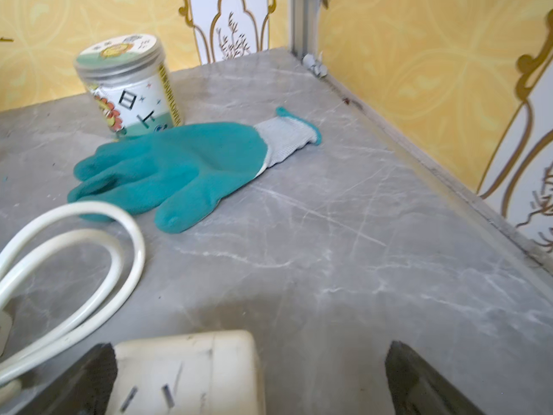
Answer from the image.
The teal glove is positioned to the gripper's left.
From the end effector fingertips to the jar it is 0.247 meters.
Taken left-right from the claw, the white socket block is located 0.021 meters left.
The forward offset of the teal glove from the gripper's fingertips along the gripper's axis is 0.169 meters.
